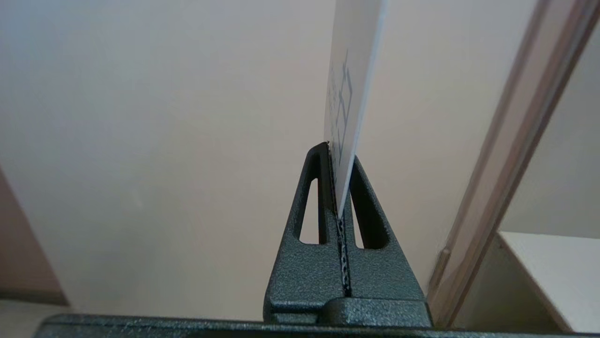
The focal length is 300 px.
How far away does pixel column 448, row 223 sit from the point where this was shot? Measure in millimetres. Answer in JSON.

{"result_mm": 582}

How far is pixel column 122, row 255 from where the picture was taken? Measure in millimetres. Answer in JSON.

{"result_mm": 692}

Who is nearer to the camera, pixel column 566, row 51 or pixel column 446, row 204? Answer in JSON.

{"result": "pixel column 566, row 51"}

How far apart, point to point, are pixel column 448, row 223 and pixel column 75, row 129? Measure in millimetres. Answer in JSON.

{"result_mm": 719}

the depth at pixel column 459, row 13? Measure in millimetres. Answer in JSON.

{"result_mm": 410}

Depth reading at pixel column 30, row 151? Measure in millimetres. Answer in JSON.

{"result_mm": 571}

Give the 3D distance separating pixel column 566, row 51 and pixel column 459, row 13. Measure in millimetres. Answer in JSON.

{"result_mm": 155}

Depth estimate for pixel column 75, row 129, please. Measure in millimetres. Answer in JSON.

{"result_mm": 541}

